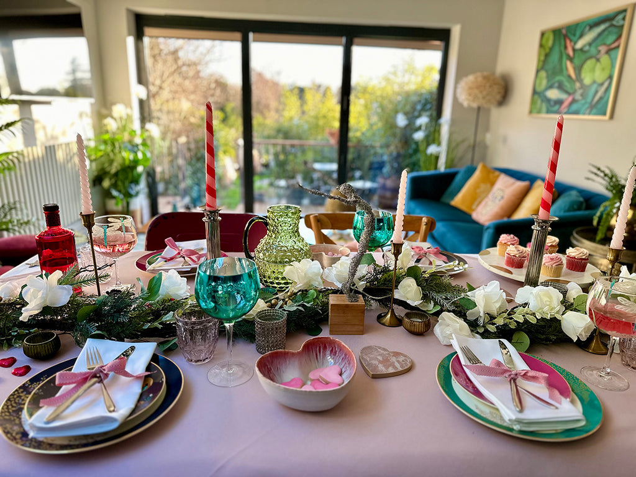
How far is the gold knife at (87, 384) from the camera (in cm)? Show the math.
Opposite edges: (45, 422), (134, 347)
Actual span across the line of sight ≈ 17.5 cm
Apparent span = sqrt((134 - 45)^2 + (422 - 347)^2) = 116 px
Focal length ≈ 430 px
Distance from the camera = focal length * actual span / apparent span = 430 * 17.5 / 116 = 64.9 cm
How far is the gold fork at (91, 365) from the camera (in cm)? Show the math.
Opposite edges: (93, 348), (110, 412)
Actual span across the line of sight ≈ 11.8 cm
Apparent span = sqrt((110 - 93)^2 + (412 - 348)^2) = 66 px
Distance from the camera = focal length * actual span / apparent span = 430 * 11.8 / 66 = 76.9 cm
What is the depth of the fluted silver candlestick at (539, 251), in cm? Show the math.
Opposite edges: (550, 216), (529, 286)
Actual span across the line of sight ≈ 18.0 cm
Apparent span = sqrt((550 - 529)^2 + (286 - 216)^2) = 73 px
Distance from the camera = focal length * actual span / apparent span = 430 * 18.0 / 73 = 106.0 cm
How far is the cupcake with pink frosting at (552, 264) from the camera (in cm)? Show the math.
Opposite edges: (552, 253), (552, 277)
Actual span across the line of sight ≈ 7.1 cm
Apparent span = 277 - 253 = 24 px
Distance from the camera = focal length * actual span / apparent span = 430 * 7.1 / 24 = 127.2 cm
